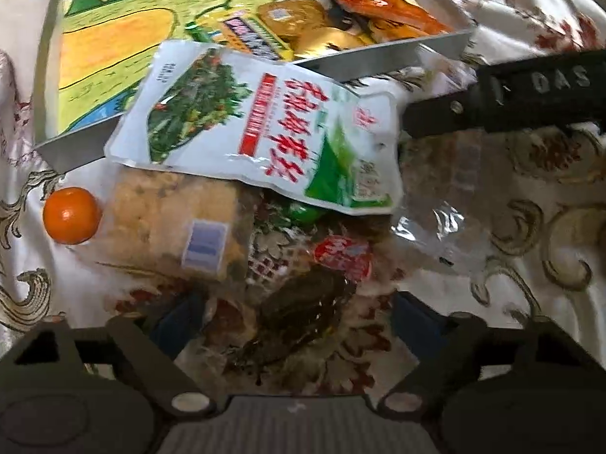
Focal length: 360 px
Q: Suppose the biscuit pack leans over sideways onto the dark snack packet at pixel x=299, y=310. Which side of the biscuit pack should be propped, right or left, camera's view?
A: right
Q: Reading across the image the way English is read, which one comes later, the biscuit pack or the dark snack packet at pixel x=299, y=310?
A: the dark snack packet
